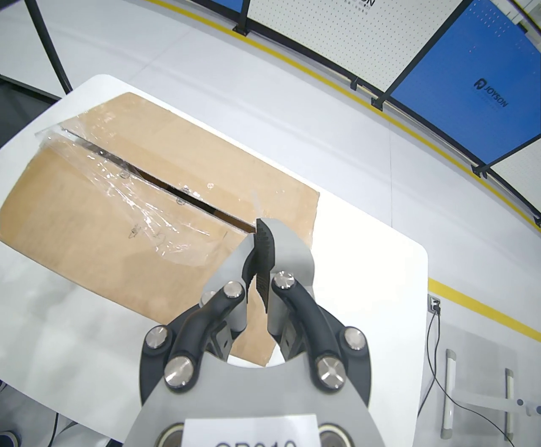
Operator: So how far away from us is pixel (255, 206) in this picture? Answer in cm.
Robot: Roughly 25.4 cm from the viewpoint.
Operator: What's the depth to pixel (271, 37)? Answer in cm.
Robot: Roughly 176.3 cm.
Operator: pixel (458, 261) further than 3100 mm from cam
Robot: No.
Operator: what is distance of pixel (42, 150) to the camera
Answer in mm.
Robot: Looks like 199 mm.
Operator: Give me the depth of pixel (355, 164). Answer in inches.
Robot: 60.6 in or so.
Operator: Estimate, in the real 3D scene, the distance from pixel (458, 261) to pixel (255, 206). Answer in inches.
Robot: I get 81.8 in.
